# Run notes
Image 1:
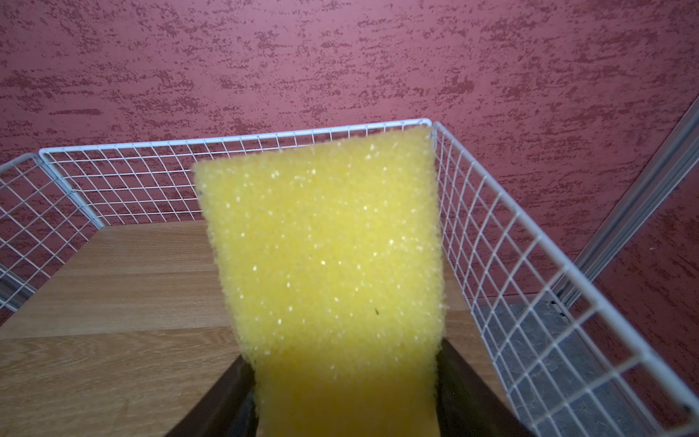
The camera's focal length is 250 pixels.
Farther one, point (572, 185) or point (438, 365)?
Point (572, 185).
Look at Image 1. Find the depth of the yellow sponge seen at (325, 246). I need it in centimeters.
6.4 cm.
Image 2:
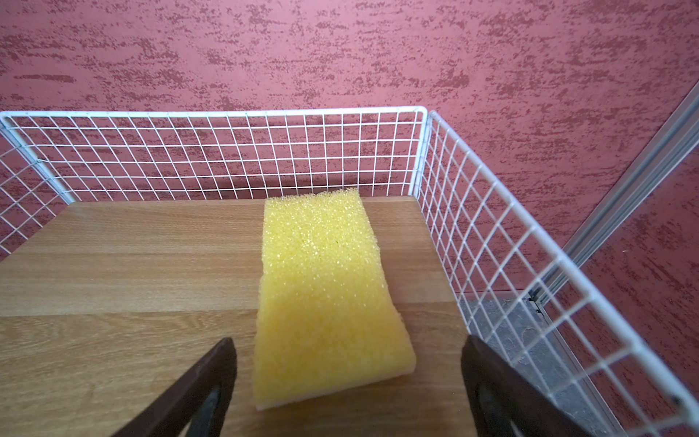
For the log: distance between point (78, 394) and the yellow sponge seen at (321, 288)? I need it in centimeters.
11.5 cm.
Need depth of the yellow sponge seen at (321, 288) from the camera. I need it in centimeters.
12.2 cm.
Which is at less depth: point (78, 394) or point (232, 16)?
Point (78, 394).
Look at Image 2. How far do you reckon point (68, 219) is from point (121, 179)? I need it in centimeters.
22.4 cm.
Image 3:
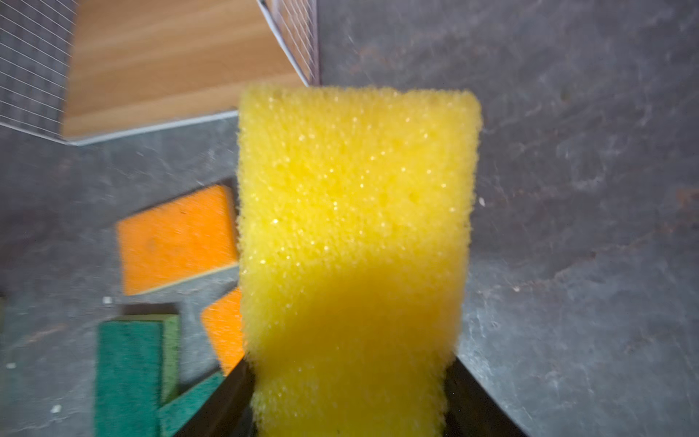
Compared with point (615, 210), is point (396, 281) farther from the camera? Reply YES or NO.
NO.
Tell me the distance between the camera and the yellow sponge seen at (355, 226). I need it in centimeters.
6.1 cm.
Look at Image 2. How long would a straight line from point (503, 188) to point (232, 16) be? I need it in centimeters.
29.5 cm.
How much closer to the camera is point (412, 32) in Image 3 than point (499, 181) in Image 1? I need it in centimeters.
18.2 cm.
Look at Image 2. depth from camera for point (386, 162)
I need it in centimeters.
37.2 cm.
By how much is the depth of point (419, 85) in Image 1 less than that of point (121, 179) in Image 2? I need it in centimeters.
6.6 cm.
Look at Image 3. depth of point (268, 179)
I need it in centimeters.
6.1 cm.
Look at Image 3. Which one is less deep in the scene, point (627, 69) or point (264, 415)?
Point (264, 415).
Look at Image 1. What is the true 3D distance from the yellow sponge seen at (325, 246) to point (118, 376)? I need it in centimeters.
14.9 cm.
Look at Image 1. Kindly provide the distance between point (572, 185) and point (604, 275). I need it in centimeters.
24.6 cm.
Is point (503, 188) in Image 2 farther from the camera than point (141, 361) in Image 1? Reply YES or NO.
NO.
